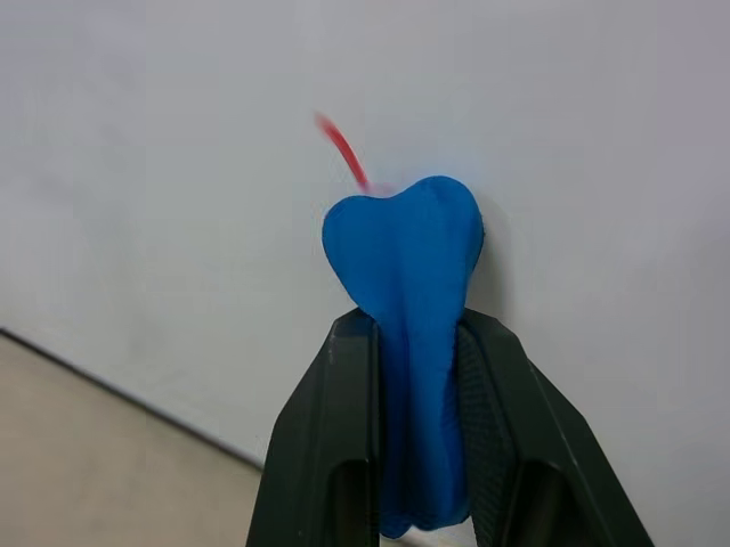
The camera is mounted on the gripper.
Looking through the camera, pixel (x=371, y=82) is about 0.100 m away.
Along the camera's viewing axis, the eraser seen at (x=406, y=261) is 0.092 m out.
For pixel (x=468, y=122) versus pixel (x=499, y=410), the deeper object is pixel (x=468, y=122).
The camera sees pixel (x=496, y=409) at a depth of 0.066 m.
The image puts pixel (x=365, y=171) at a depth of 0.111 m.
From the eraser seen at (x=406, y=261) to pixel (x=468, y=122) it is 0.033 m.
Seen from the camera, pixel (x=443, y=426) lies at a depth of 0.080 m.
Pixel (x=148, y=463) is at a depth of 0.180 m.
